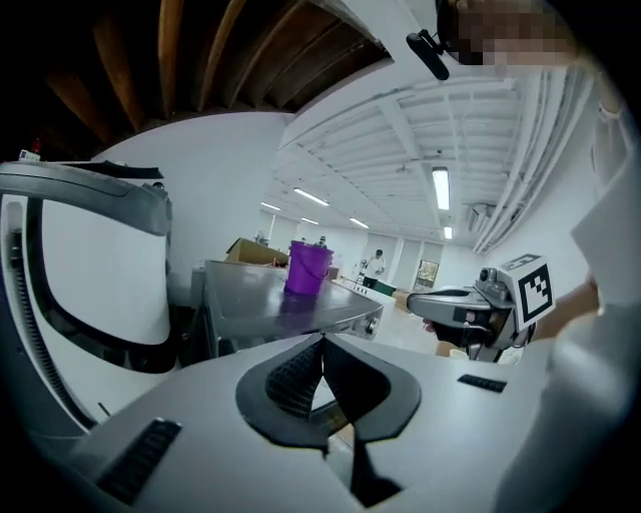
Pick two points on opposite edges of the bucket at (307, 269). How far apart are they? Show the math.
True size ~ 12.8 cm
Opposite edges: (289, 266), (326, 273)
Apparent size = sqrt((326 - 289)**2 + (273 - 266)**2) = 38 px
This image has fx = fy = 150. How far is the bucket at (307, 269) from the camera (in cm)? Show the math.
Depth = focal length * true size / apparent size = 150 * 12.8 / 38 = 50.5 cm
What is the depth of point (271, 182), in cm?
402.3
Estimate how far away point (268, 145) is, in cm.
138.7
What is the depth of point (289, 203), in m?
4.915
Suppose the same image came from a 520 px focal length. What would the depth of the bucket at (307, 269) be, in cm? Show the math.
Depth = focal length * true size / apparent size = 520 * 12.8 / 38 = 175.2 cm
